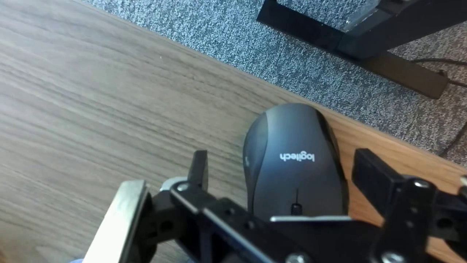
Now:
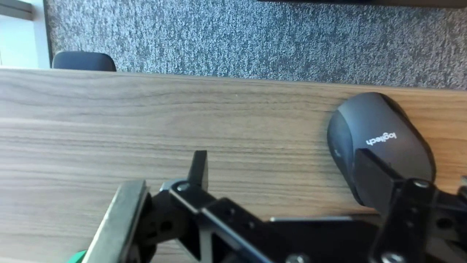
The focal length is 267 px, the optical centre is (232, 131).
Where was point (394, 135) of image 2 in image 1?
[312, 157]
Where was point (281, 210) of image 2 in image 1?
hidden
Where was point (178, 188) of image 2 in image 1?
on the gripper
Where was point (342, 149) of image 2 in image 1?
[252, 158]
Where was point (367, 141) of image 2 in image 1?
[281, 155]
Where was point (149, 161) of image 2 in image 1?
[29, 99]
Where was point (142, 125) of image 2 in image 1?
[37, 52]
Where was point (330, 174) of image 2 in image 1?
[235, 187]
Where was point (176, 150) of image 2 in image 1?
[67, 97]
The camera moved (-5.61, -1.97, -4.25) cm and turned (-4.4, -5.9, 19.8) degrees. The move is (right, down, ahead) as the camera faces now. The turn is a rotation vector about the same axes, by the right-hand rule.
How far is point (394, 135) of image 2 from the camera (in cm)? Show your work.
Match in image 1: (312, 157)
Lens distortion: small
Without the rotation = (312, 157) rotated by (4.4, 5.9, -19.8) degrees = (343, 103)
Shift in x = 343 - 394 = -51 px
Pixels from centre = 343 - 232 = 111 px
Depth = (focal length × move right - pixels from centre × move ahead) / shift = (267 × (-5.61) - 111 × (-4.25)) / (-51) = (-1497.87 - (-471.75)) / (-51) = -1026.12 / (-51) = 20.1 cm
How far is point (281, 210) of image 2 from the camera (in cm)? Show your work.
Match in image 1: hidden, so can't triangulate
Estimated depth ≈ 26.2 cm
